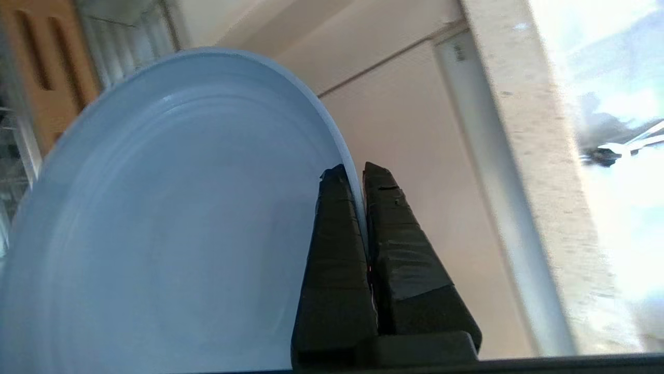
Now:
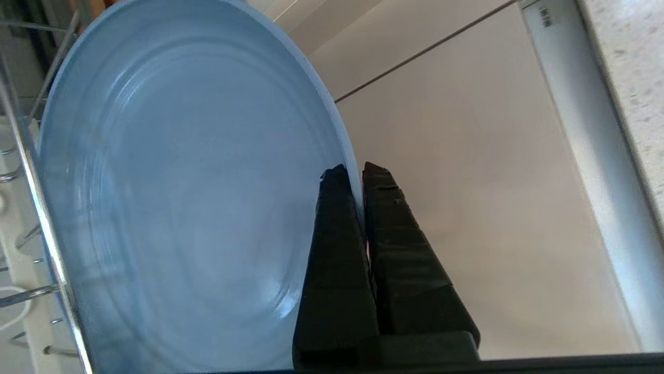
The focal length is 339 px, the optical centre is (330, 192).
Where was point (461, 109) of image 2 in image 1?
[386, 133]
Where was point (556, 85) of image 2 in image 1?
[463, 117]
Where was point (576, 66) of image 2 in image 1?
[478, 101]
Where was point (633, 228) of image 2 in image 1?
[525, 246]
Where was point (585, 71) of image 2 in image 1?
[484, 106]
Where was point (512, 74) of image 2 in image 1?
[427, 104]
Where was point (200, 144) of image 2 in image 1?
[116, 174]
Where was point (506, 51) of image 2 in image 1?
[422, 83]
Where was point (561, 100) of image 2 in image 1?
[467, 130]
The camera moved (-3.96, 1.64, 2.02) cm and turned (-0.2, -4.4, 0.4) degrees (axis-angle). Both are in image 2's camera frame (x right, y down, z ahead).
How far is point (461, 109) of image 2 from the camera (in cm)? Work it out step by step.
Match in image 1: (386, 133)
Lens distortion: small
Without the rotation = (386, 133) rotated by (0.2, 4.4, -0.4) degrees = (413, 130)
Parallax in x = 413 - 461 = -48 px
Pixels from centre = 413 - 330 = 83 px
Depth = (focal length * move right - pixels from centre * move ahead) / parallax = (339 * (-3.96) - 83 * 2.02) / (-48) = (-1342.44 - 167.66) / (-48) = -1510.1 / (-48) = 31.5 cm
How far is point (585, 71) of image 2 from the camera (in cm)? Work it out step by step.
Match in image 1: (484, 106)
Lens distortion: small
Without the rotation = (484, 106) rotated by (0.2, 4.4, -0.4) degrees = (516, 100)
Parallax in x = 516 - 585 = -69 px
Pixels from centre = 516 - 330 = 186 px
Depth = (focal length * move right - pixels from centre * move ahead) / parallax = (339 * (-3.96) - 186 * 2.02) / (-69) = (-1342.44 - 375.72) / (-69) = -1718.16 / (-69) = 24.9 cm
